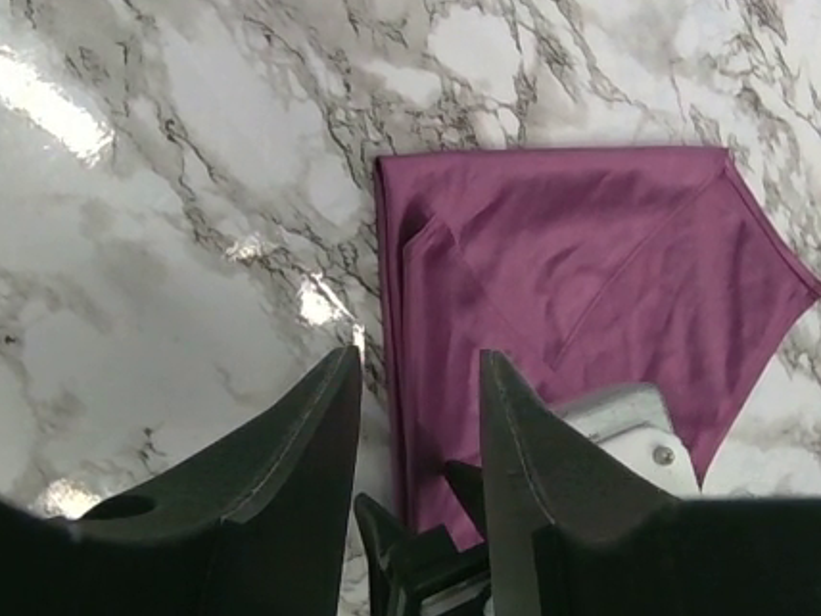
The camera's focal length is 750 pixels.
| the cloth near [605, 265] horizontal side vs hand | Right. |
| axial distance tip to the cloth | 20.1 cm. |
